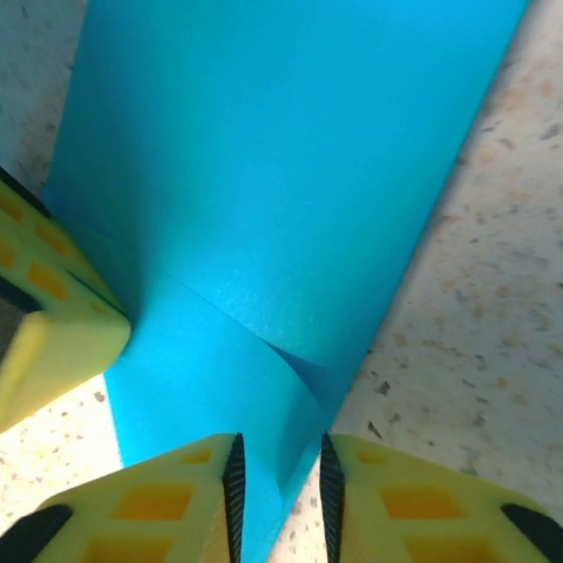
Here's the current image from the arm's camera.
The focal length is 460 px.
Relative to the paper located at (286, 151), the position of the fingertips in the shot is lower.
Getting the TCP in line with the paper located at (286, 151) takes 0.0 inches to the right and 2.1 inches up.
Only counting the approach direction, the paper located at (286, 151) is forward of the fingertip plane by 1.4 inches.
